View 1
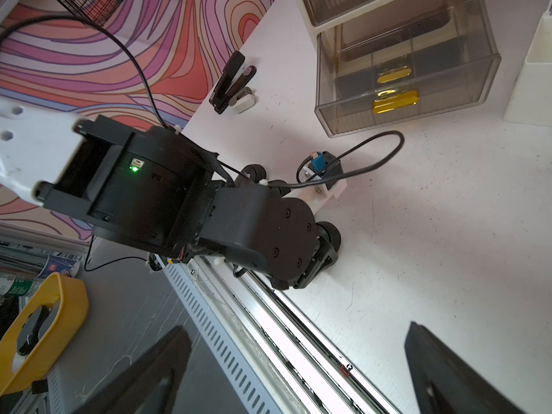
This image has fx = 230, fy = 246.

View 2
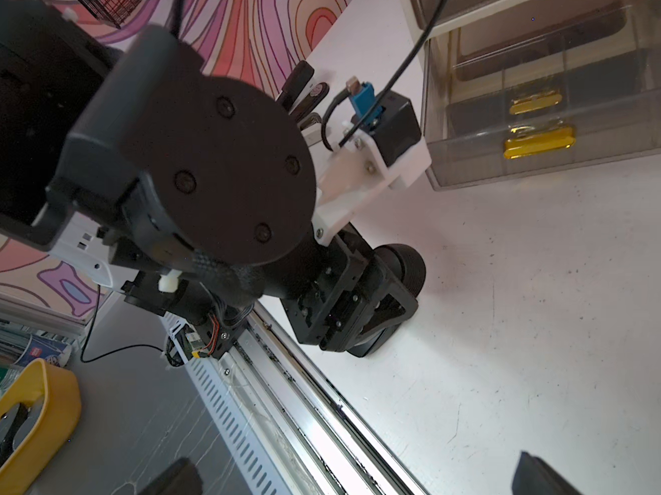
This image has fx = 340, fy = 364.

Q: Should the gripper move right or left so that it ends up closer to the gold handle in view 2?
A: right
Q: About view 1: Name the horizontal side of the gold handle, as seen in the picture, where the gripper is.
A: left
